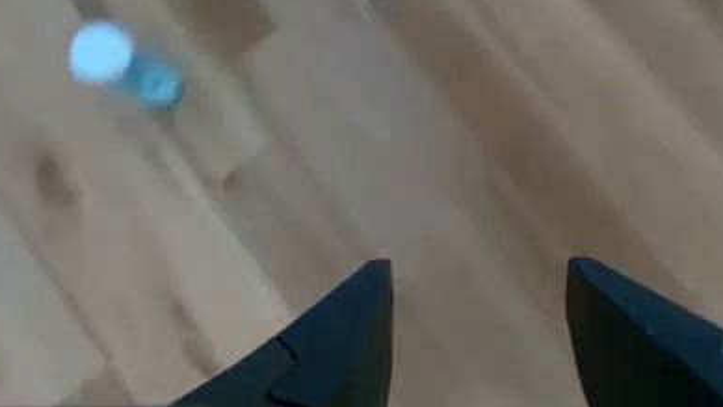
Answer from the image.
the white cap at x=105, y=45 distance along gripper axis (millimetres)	183
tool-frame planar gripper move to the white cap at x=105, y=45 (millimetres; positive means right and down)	(-162, -16)
